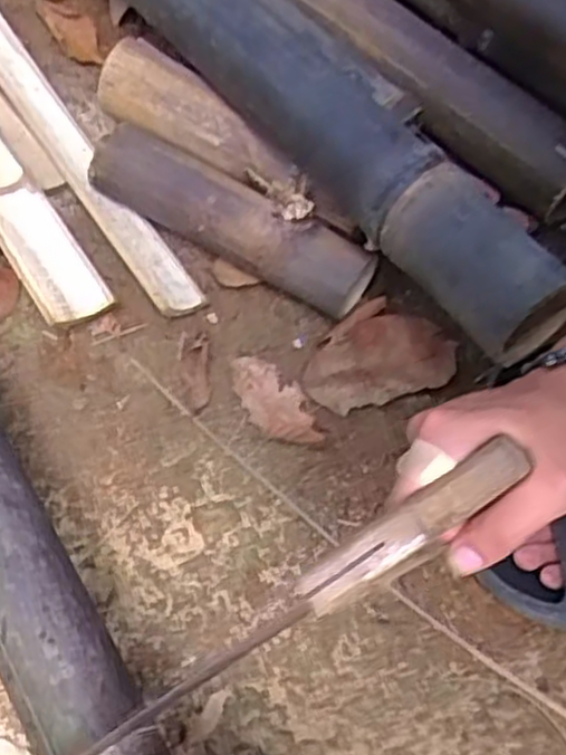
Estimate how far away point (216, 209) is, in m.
0.625
